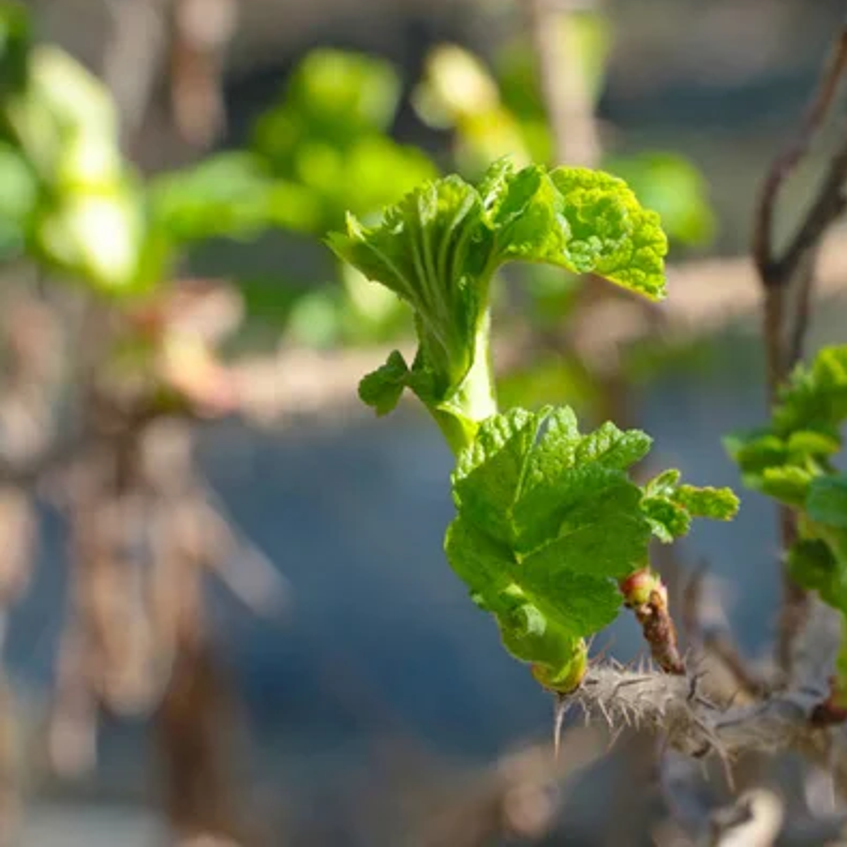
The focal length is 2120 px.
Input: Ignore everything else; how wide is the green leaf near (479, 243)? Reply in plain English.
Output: Probably around 28 mm.
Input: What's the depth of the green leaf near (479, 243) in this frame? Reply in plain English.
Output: Estimated at 253 mm.
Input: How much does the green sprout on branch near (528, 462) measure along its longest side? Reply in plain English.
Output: Around 60 mm long.
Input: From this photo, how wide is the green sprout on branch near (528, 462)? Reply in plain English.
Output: My estimate is 36 mm.
